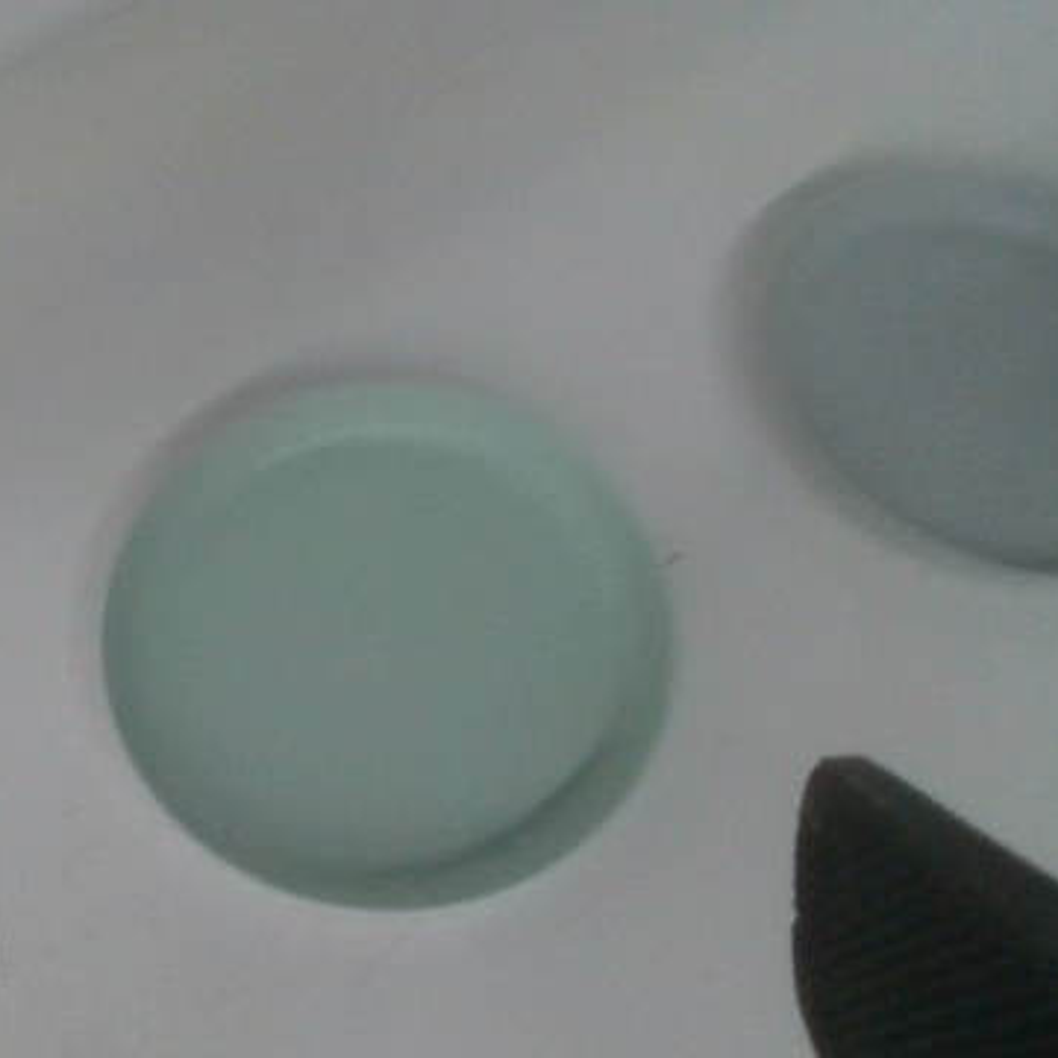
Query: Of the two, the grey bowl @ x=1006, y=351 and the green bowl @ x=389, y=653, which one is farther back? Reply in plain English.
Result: Comparing the grey bowl @ x=1006, y=351 with the green bowl @ x=389, y=653, the object at greater depth is the grey bowl.
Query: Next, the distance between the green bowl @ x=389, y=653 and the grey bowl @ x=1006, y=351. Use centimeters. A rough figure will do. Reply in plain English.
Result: Going straight from the green bowl @ x=389, y=653 to the grey bowl @ x=1006, y=351 covers 28 cm.
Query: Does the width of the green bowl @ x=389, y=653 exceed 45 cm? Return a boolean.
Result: false
